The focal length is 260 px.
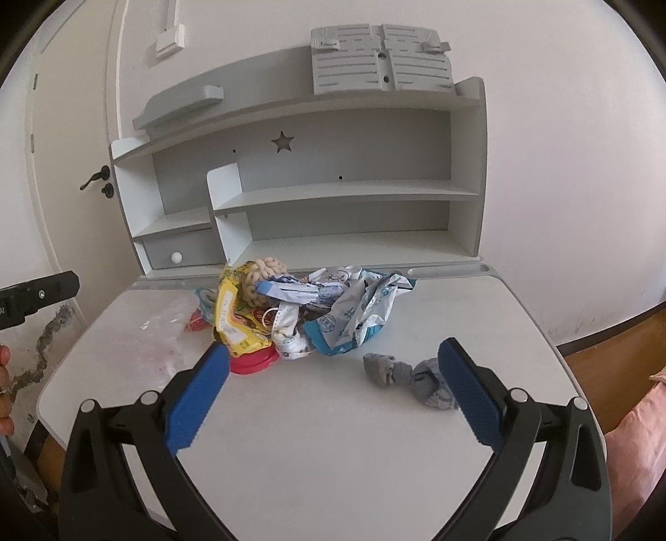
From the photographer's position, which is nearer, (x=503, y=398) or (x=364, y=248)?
(x=503, y=398)

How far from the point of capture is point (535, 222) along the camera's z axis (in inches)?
22.45

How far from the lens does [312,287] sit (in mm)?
295

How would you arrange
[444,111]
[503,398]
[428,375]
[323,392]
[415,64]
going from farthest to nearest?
[444,111] → [415,64] → [323,392] → [428,375] → [503,398]

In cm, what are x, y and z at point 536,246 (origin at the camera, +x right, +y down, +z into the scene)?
(62.9, -8.8, 60.6)

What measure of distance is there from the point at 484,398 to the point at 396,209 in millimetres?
544

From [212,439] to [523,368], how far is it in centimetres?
34.3

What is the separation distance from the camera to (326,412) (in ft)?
0.727

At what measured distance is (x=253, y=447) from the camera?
0.188m

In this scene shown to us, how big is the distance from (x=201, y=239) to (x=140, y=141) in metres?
0.343

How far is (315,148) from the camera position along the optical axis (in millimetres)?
508

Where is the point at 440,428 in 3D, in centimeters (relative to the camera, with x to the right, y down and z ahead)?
(9.8, 14.1, 18.8)

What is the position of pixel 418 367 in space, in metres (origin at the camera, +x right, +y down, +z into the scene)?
(0.080, 0.088, 0.223)

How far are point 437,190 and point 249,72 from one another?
1.570ft

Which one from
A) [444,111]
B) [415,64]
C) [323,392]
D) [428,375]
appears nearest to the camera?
[428,375]

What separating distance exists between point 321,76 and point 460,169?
13.10 inches

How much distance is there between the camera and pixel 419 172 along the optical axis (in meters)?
0.517

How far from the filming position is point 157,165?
0.525m

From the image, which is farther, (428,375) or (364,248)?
(364,248)

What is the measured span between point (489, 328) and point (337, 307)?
20.4 cm

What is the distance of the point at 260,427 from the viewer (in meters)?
0.208

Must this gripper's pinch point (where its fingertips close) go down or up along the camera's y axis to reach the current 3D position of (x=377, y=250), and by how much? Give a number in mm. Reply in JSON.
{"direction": "up", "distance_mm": 85}

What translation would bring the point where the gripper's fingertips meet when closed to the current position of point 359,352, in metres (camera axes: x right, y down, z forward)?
(0.030, 0.054, 0.158)

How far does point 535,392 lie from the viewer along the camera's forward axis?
18.9 centimetres

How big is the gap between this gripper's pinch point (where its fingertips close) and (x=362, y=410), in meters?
0.132

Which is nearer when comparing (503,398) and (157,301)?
(503,398)

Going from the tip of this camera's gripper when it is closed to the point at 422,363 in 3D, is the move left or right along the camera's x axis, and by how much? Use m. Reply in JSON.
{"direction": "right", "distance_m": 0.083}
